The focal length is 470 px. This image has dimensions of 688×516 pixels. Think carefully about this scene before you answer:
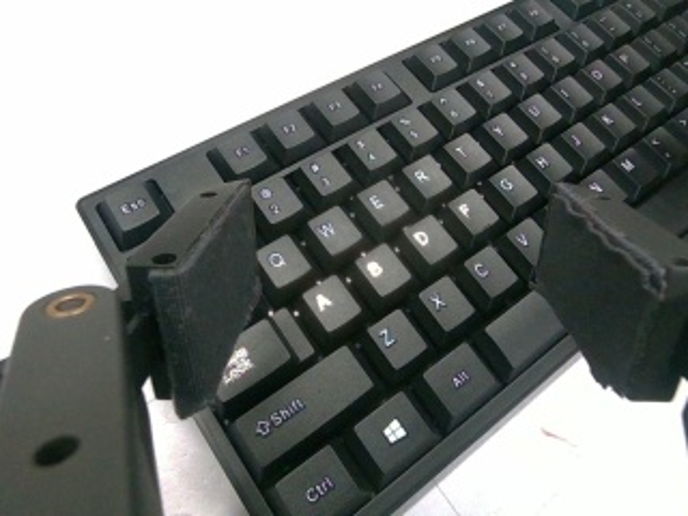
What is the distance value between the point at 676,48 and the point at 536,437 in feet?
0.589

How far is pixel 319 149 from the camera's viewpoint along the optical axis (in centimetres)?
16.5

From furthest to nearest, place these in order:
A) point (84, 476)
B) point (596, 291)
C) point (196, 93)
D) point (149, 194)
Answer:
point (196, 93) > point (149, 194) > point (596, 291) > point (84, 476)

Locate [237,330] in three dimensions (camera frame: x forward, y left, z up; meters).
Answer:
(0.098, 0.022, -0.015)

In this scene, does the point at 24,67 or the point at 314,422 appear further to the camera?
the point at 24,67

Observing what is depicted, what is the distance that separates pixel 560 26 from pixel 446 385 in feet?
0.557

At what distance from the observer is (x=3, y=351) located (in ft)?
0.472

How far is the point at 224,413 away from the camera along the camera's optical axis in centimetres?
12.4

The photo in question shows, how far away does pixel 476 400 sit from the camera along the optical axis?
12.8 cm

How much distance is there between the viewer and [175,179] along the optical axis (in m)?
0.154

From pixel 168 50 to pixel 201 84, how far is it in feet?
0.081

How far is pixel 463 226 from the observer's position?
0.151 meters

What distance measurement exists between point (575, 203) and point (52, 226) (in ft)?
0.532

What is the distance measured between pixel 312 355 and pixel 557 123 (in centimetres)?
12.7

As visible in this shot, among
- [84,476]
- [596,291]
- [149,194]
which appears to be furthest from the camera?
[149,194]

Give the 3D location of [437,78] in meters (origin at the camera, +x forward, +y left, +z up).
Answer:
(0.178, -0.036, 0.069)

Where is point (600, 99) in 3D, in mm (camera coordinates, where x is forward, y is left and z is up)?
(183, -104, 64)

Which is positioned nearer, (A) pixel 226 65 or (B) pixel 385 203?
(B) pixel 385 203

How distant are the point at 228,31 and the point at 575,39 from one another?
151 mm

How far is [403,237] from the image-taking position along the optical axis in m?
0.148

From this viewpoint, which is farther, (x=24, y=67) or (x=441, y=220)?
(x=24, y=67)

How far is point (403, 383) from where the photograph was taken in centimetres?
13.2

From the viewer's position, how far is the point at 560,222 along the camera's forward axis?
3.75 inches
